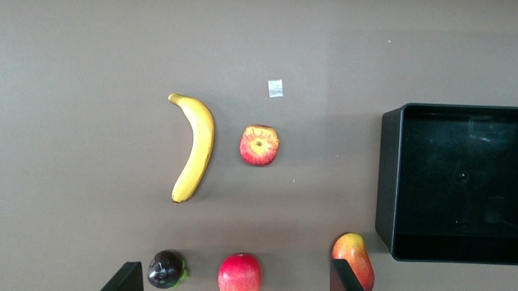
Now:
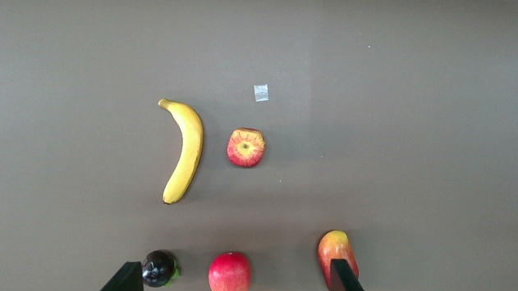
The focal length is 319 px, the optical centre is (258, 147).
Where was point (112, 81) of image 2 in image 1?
[121, 74]
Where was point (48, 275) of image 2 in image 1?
[53, 273]
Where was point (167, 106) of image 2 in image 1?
[178, 101]
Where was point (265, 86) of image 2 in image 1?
[279, 81]
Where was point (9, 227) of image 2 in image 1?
[14, 224]
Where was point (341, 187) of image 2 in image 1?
[358, 188]
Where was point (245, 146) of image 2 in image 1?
[259, 143]
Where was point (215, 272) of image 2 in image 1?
[225, 274]
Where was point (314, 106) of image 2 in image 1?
[330, 103]
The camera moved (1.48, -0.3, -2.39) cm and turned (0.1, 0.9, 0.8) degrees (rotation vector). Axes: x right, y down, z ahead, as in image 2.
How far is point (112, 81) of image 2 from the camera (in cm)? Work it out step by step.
Same point in image 1: (121, 74)
Lens distortion: small
With the camera's turn undone = (121, 74) rotated by (-0.1, -0.9, -0.8) degrees = (114, 76)
Disparity in y = 76 - 81 = -5 px, too small to triangulate
Depth by eye: about 58.6 cm
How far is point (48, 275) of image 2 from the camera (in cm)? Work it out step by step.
Same point in image 1: (53, 273)
Lens distortion: small
With the camera's turn undone = (53, 273) rotated by (-0.1, -0.9, -0.8) degrees = (48, 278)
Disparity in y = 278 - 275 = 3 px, too small to triangulate
Depth by eye: about 60.8 cm
